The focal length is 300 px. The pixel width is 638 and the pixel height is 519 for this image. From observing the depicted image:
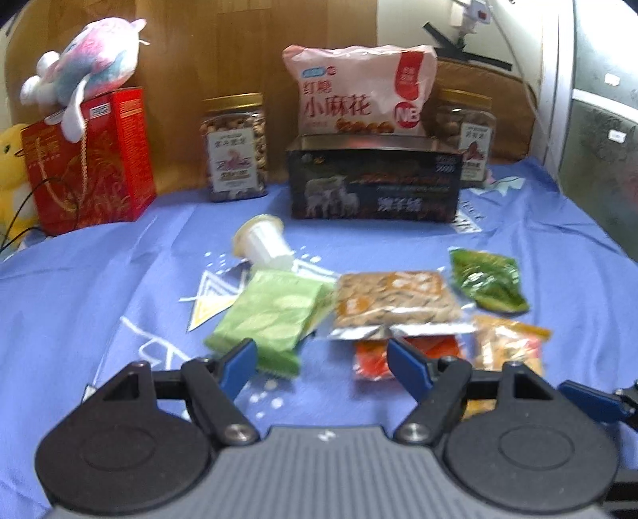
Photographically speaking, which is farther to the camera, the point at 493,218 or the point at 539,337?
the point at 493,218

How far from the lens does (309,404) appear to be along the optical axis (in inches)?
6.12

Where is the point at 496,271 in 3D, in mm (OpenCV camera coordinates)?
(154, -2, 238)

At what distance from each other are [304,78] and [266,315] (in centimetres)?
36.3

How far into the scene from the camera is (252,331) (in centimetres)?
17.2

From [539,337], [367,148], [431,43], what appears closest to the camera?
[539,337]

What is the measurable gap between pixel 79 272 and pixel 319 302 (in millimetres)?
275

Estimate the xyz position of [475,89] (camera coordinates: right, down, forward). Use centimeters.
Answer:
(28.0, -34.6, 42.6)

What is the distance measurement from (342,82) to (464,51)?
27.7 centimetres

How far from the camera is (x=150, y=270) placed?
0.24m

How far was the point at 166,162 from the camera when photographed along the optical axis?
1.418 feet

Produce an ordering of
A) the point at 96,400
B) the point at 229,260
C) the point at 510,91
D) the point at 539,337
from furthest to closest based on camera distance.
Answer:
the point at 510,91 → the point at 229,260 → the point at 539,337 → the point at 96,400

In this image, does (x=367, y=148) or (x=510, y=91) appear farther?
(x=510, y=91)

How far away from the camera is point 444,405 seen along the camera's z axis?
0.226ft

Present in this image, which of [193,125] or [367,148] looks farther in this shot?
[193,125]

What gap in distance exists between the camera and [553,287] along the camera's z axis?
230 mm

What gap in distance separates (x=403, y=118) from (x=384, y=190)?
0.16 m

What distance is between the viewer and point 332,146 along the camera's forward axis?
12.20 inches

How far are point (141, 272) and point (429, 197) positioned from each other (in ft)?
1.04

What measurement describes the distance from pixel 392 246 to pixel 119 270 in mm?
278

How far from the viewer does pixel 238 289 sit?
0.773 feet

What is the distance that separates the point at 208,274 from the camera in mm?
249

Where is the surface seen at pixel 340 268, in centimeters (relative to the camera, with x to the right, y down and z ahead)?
(1.2, -0.5, 25.8)
